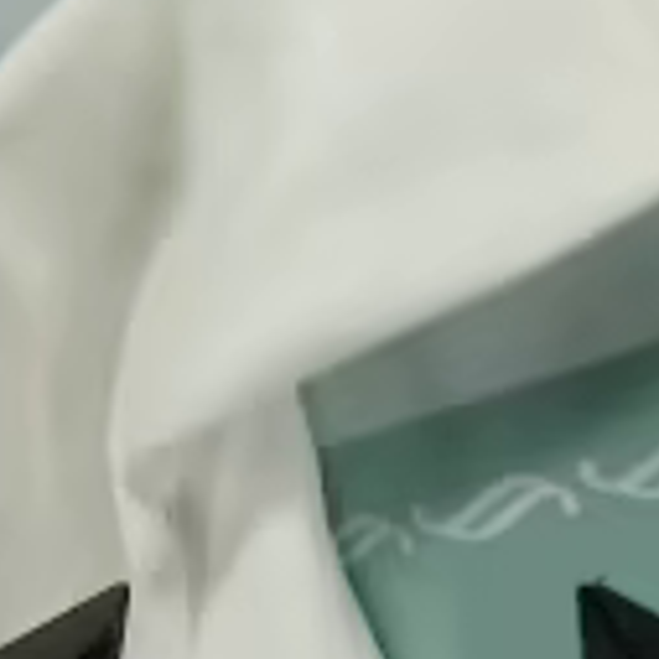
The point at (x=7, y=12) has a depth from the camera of 26.1 cm.
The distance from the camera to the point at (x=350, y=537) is 23.6 cm.
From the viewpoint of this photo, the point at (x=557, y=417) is 20.5 cm away.
